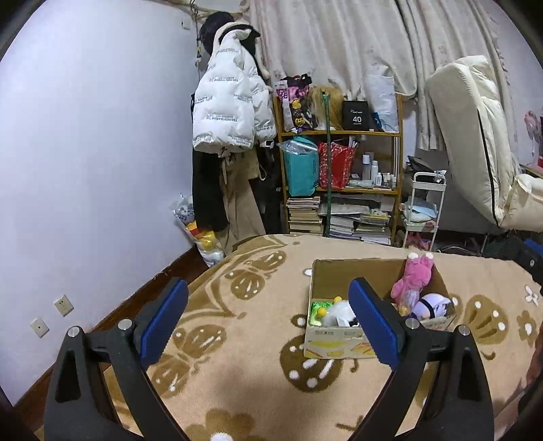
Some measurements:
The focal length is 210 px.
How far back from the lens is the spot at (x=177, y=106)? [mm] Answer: 1092
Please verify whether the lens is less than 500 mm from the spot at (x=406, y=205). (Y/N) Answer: N
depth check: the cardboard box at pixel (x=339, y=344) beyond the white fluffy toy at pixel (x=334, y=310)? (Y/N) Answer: N
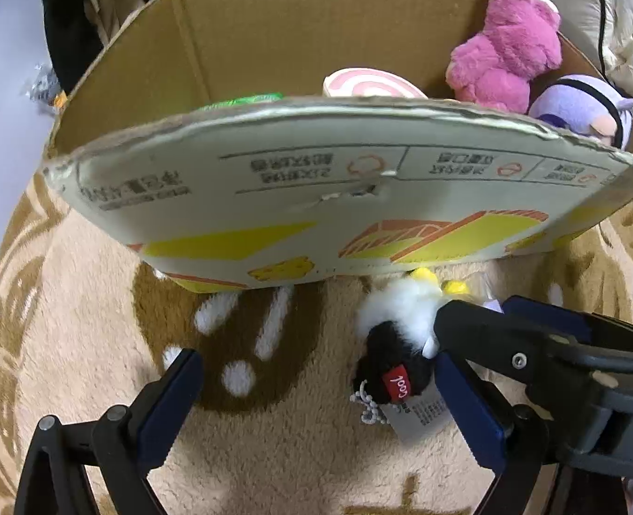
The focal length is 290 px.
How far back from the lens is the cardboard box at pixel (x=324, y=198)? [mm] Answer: 68
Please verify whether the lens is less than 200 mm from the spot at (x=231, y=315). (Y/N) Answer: Y
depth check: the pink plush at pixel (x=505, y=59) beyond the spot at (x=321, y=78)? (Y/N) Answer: N
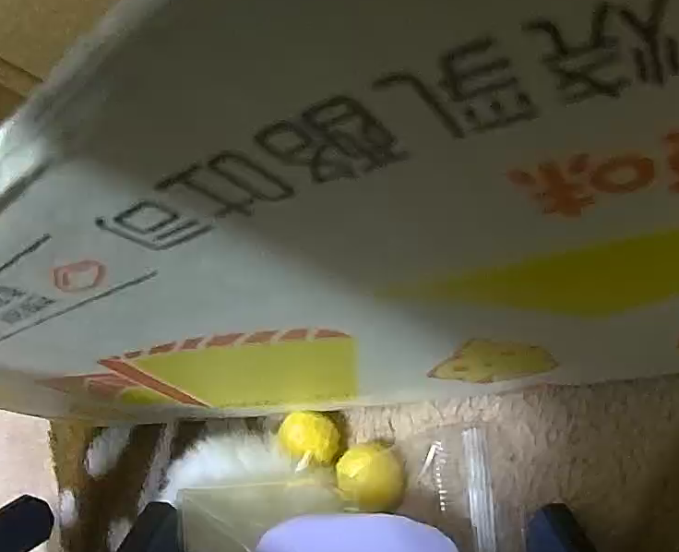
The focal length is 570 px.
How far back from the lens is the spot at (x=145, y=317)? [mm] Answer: 73
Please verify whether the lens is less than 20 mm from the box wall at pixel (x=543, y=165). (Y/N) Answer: N
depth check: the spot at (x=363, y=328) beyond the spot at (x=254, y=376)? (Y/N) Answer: N
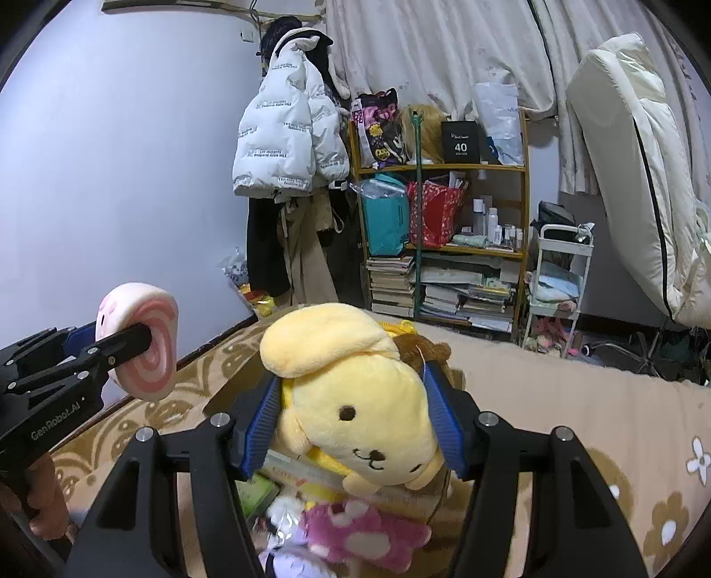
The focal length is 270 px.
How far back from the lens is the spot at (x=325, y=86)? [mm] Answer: 911
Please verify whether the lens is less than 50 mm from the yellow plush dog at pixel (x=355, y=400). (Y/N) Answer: N
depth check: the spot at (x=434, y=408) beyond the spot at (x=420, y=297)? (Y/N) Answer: N
